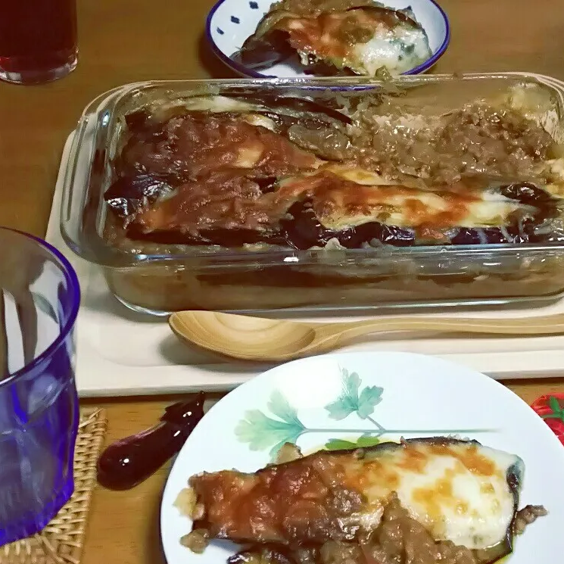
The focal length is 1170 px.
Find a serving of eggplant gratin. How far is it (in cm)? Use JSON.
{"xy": [369, 537], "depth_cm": 45.0}
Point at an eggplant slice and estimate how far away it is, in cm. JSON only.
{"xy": [340, 40], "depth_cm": 69.6}
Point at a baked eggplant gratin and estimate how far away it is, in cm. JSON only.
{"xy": [339, 176], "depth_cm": 57.3}
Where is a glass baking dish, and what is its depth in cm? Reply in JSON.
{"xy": [342, 268], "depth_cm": 53.6}
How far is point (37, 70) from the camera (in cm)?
71.5
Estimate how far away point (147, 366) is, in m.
0.53
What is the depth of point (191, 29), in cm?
77.4
